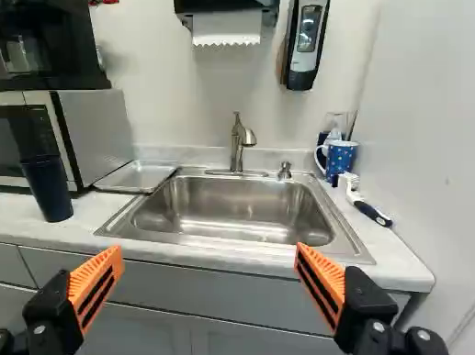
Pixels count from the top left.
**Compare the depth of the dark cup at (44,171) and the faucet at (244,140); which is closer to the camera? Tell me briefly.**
Looks like the dark cup.

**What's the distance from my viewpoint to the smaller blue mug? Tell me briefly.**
Roughly 29.5 inches from the viewpoint.

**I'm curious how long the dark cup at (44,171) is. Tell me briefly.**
It measures roughly 6.7 inches.

